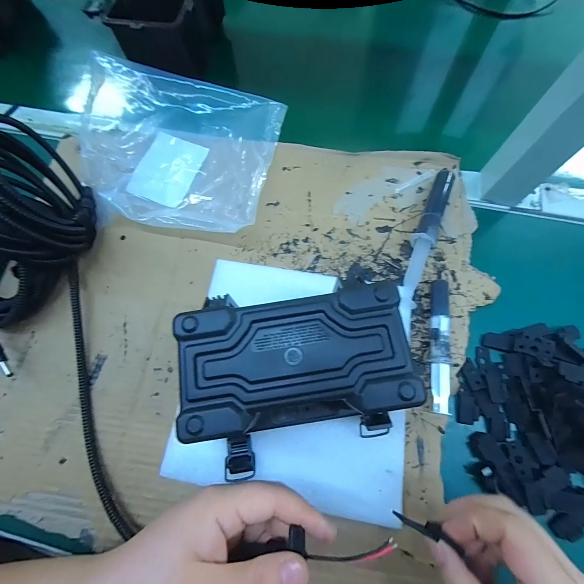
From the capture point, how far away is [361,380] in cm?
19.5

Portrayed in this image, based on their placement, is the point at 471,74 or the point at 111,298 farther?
the point at 471,74

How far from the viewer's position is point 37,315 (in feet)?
1.02

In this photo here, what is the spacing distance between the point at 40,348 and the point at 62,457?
11.1 cm

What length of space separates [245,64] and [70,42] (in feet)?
2.52

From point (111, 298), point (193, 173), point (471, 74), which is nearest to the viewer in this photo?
point (111, 298)

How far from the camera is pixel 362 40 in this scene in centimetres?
115.3

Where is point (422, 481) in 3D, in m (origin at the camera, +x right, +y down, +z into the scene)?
(0.110, 0.159, 0.251)

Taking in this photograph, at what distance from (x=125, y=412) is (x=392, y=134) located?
1582 millimetres

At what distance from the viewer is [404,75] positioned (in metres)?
1.23

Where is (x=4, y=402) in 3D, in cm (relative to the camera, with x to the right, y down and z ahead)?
(-27.7, 10.6, 28.8)

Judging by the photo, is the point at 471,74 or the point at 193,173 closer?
the point at 193,173

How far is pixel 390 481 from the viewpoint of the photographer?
0.803ft

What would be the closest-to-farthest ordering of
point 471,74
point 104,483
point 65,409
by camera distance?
point 104,483, point 65,409, point 471,74

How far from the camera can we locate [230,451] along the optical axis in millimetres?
249

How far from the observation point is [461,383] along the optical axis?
0.908 ft

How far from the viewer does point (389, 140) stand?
145.8 centimetres

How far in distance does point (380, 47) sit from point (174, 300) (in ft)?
4.49

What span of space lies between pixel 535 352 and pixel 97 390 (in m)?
0.40

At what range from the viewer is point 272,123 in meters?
0.37

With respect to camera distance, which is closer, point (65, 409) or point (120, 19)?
point (65, 409)

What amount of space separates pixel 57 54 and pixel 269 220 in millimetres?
530

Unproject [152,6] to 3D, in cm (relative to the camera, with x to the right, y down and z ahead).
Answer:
(-16.9, -34.7, 36.3)
